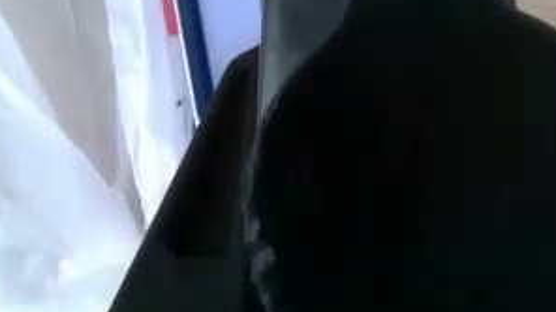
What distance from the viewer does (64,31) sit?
15.32 inches

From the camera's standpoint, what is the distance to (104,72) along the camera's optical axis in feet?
1.262

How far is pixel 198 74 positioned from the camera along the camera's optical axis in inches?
9.72

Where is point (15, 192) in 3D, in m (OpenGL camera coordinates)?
(-0.136, -0.018, -0.332)

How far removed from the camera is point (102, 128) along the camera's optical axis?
15.32 inches

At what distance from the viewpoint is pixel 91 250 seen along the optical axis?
0.351 meters

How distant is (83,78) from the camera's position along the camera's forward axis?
1.280 feet

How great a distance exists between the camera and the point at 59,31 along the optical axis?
0.390 m

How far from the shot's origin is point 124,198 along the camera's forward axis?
0.383 meters

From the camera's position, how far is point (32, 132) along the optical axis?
0.349 m

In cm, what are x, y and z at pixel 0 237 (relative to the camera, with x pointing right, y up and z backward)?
(-13.7, -4.0, -32.0)
